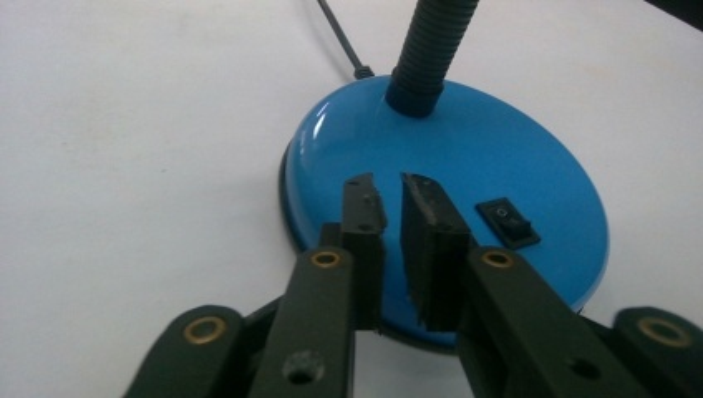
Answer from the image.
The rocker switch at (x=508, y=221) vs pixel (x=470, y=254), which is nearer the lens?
pixel (x=470, y=254)
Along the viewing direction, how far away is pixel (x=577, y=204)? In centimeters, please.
14.2 cm
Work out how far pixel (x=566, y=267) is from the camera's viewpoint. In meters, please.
0.123 m
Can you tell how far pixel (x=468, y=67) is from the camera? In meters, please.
0.258 m
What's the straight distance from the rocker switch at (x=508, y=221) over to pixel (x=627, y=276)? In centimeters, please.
7.8 cm
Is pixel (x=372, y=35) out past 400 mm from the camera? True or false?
false
